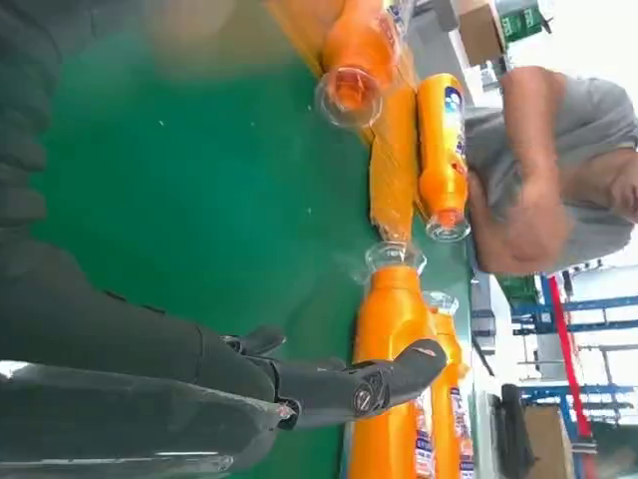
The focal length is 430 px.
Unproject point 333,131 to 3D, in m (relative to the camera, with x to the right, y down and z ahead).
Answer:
(0.016, -0.113, 0.452)

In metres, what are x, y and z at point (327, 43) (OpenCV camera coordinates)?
(0.009, -0.205, 0.451)

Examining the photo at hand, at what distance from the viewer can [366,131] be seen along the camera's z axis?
523 mm

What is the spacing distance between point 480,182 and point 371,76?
2.003 ft

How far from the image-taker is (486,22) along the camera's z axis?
55.35 inches

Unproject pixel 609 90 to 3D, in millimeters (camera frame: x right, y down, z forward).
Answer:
(561, -288, 799)

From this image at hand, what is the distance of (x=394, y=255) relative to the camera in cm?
44.8

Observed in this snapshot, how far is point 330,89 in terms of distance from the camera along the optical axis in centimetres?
43.3

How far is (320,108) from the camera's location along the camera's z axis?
1.430 feet

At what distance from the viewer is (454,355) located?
1.538 feet

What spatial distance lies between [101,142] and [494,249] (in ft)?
2.981

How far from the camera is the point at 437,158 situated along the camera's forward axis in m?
0.635

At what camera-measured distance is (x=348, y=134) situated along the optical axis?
48.6 centimetres

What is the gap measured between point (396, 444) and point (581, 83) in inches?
31.74

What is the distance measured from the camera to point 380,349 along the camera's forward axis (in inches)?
14.33
